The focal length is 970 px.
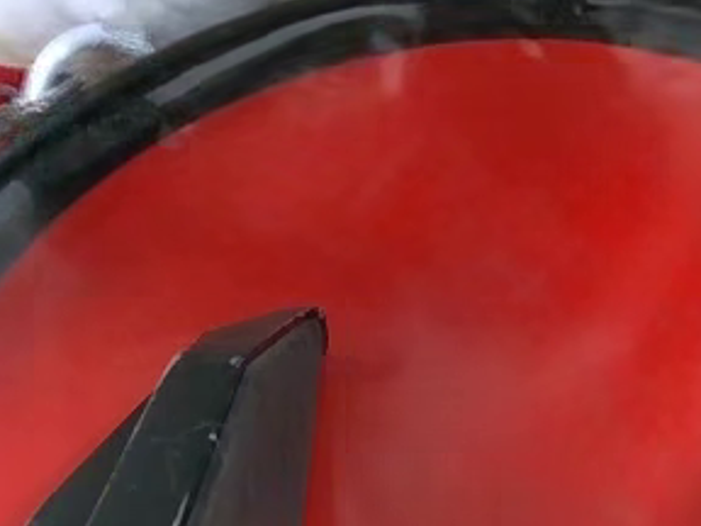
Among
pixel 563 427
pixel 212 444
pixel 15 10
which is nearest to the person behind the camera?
pixel 212 444

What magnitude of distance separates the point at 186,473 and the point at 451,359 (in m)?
0.05

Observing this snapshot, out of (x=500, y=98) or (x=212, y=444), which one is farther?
(x=500, y=98)

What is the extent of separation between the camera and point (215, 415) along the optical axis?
0.08 meters

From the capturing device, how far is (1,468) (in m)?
0.11

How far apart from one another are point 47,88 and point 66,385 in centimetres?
5.6

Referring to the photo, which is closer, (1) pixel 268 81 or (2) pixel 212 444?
(2) pixel 212 444

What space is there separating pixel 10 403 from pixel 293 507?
3.6 cm

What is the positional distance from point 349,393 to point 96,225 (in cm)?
4.1

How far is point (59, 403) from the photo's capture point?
0.11 m

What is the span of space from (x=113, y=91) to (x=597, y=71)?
0.220ft

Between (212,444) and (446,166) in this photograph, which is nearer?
(212,444)

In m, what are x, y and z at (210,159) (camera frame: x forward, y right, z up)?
(0.131, -0.018, 0.014)

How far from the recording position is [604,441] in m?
0.10

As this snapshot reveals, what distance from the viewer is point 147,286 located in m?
0.12

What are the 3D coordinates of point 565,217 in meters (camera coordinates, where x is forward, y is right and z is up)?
(0.118, 0.027, 0.006)

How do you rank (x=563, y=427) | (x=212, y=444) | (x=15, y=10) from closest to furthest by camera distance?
(x=212, y=444), (x=563, y=427), (x=15, y=10)

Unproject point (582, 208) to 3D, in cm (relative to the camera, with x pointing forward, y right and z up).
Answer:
(11.9, 2.9, 0.7)

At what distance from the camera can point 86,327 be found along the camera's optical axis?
119mm

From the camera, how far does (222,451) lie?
0.236 feet

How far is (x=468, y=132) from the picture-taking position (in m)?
0.13

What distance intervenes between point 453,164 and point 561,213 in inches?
0.62

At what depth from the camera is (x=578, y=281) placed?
0.370ft
